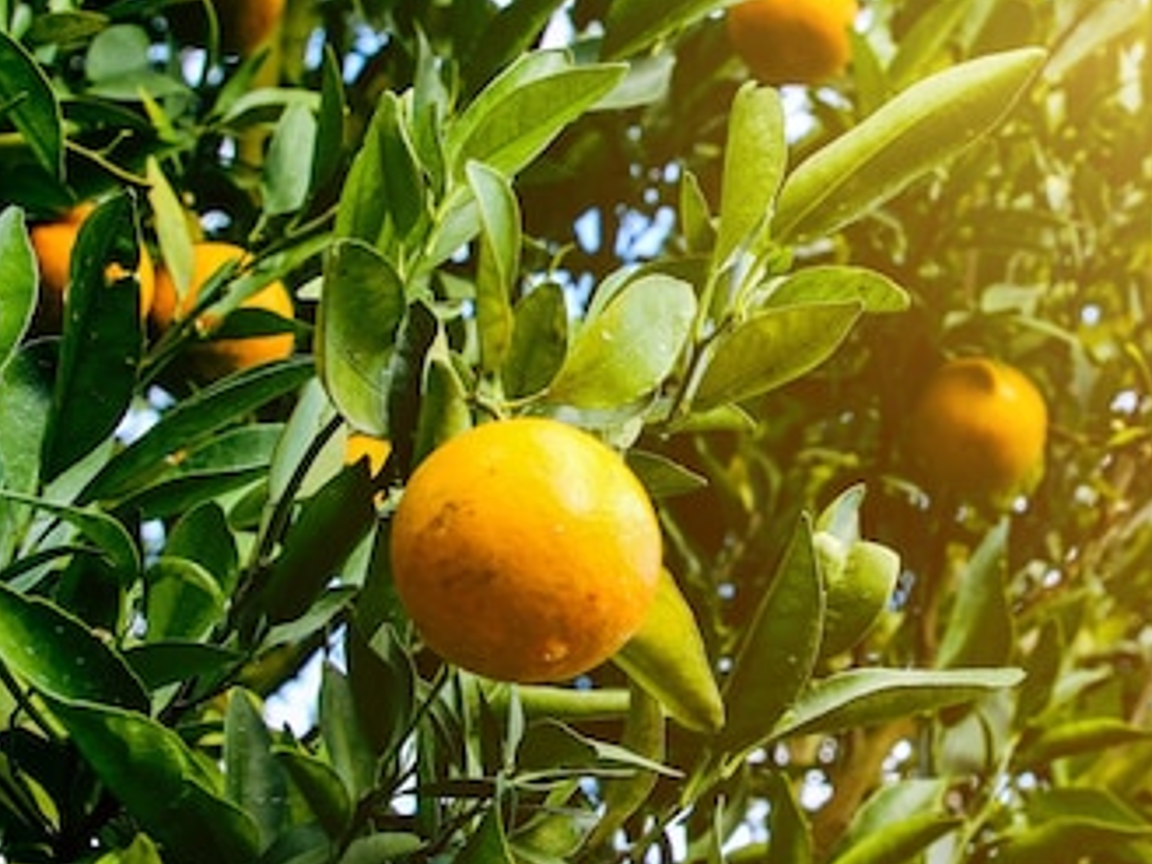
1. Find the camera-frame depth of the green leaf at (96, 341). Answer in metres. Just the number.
0.696
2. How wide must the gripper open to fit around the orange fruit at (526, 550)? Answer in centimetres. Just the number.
6.8
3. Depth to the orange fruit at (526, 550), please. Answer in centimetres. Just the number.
60.8
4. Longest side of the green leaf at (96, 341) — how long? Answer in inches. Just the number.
3.0
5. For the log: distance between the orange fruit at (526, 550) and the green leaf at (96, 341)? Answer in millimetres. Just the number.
170
